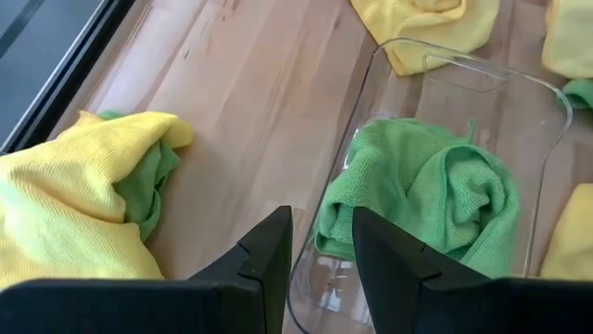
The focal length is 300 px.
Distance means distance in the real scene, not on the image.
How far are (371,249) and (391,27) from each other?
0.38 metres

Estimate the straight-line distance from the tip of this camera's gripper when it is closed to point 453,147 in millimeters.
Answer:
184

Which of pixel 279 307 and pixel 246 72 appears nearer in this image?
pixel 279 307

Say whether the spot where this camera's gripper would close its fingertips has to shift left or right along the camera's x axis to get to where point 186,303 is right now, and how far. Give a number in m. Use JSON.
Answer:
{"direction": "left", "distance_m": 0.023}

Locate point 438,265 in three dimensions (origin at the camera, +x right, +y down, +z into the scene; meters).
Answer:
(0.030, 0.021, 0.065)

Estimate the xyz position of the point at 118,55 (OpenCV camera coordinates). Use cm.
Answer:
(-23.6, -14.9, 38.8)

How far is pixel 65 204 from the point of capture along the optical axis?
0.24 metres

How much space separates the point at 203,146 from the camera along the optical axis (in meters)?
0.35

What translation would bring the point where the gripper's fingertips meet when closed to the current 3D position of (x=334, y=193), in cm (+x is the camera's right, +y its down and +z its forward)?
(1.7, -0.1, 12.2)

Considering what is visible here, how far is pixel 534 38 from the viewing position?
39.0cm

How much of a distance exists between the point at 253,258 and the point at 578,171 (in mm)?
424

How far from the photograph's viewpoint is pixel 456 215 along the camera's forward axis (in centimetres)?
24.1

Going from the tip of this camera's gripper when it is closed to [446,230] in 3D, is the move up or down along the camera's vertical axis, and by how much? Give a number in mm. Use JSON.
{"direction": "down", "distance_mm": 30}

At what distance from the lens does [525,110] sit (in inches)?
14.15

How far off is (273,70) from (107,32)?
0.23 metres

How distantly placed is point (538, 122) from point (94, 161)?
466 mm

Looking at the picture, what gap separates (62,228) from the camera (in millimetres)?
235

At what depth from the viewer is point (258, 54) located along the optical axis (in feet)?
1.27

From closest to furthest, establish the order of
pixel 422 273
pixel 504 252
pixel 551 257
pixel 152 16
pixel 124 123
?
pixel 422 273, pixel 504 252, pixel 124 123, pixel 551 257, pixel 152 16

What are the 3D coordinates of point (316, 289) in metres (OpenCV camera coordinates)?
(0.018, 0.121, 0.303)

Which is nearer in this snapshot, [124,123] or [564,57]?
[124,123]

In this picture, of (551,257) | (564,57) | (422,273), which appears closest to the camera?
(422,273)

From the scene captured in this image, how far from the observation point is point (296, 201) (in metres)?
0.33

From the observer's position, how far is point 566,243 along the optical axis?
0.30m

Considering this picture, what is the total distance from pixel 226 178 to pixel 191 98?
114 mm

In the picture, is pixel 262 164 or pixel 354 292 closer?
pixel 354 292

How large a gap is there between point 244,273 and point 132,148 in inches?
9.44
